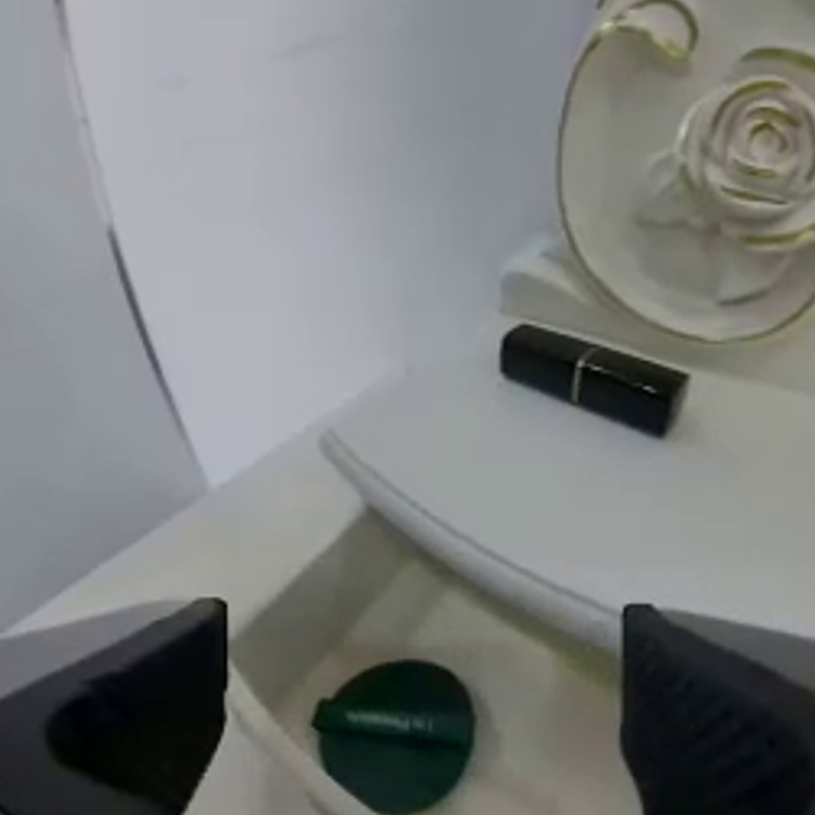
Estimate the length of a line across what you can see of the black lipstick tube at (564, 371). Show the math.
Real span ≈ 7.4 cm
Opposite edges: (501, 351), (680, 408)
Span in the image = √((680 − 501)² + (408 − 351)²) = 188 px
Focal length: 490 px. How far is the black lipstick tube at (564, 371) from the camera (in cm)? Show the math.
Depth = focal length × real span ÷ span in the image = 490 × 7.4 ÷ 188 = 19.3 cm
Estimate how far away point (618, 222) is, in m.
0.197
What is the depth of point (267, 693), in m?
0.156
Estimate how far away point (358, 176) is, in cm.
36.1
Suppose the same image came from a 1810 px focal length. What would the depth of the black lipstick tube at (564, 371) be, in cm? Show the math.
Depth = focal length × real span ÷ span in the image = 1810 × 7.4 ÷ 188 = 71.2 cm
